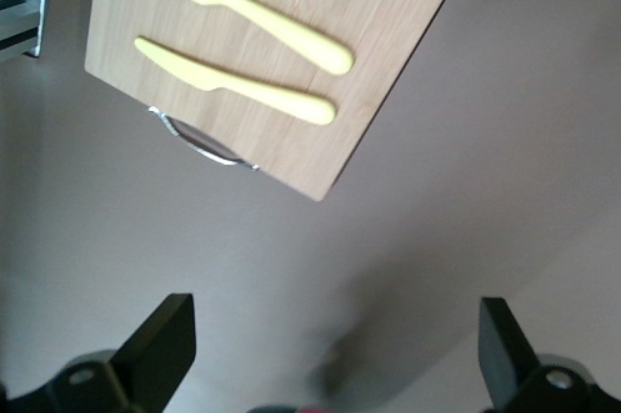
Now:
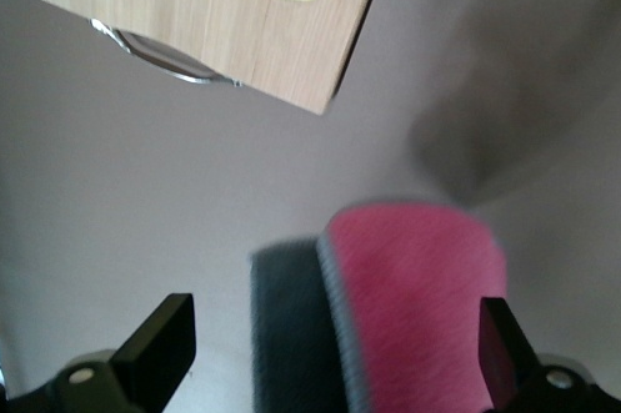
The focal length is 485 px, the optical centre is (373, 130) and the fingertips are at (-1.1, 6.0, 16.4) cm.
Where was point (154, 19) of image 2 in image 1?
[201, 116]
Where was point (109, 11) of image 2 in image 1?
[166, 104]
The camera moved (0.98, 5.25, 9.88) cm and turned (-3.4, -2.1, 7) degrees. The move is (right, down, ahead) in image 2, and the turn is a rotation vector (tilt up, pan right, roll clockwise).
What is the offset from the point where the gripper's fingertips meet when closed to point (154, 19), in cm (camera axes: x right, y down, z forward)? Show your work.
In image 1: (201, 116)
Lens distortion: small
Corrected for the turn = (201, 116) rotated by (3.4, 2.1, -7) degrees = (218, 107)
Shift in y = 107 - 19 = 88 px
Pixels from centre = 107 - 130 = -23 px
Depth = (focal length * move down - pixels from centre * move ahead) / shift = (485 * 5.25 - (-23) * 9.88) / 88 = (2546.25 - (-227.24)) / 88 = 2773.49 / 88 = 31.5 cm
Right of the camera = (x - centre x) * depth / focal length = (154 - 373) * 31.5 / 485 = -14.2 cm
Down from the camera = (y - centre y) * depth / focal length = (19 - 130) * 31.5 / 485 = -7.2 cm
Offset = (right, down, depth) - fingertips = (-14.2, -7.2, 31.5) - (-1.1, 6.0, 16.4) = (-13.1, -13.2, 15.1) cm
Between the fingers? no
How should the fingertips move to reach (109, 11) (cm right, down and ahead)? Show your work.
In image 1: (166, 104)
Lens distortion: small
Corrected for the turn = (166, 104) rotated by (3.4, 2.1, -7) degrees = (183, 100)
Shift in y = 100 - 11 = 89 px
Pixels from centre = 100 - 130 = -30 px
Depth = (focal length * move down - pixels from centre * move ahead) / shift = (485 * 5.25 - (-30) * 9.88) / 89 = (2546.25 - (-296.4)) / 89 = 2842.65 / 89 = 31.9 cm
Right of the camera ~ -17.5 cm
Down from the camera ~ -7.9 cm
Offset = (right, down, depth) - fingertips = (-17.5, -7.9, 31.9) - (-1.1, 6.0, 16.4) = (-16.4, -13.9, 15.5) cm
Between the fingers? no
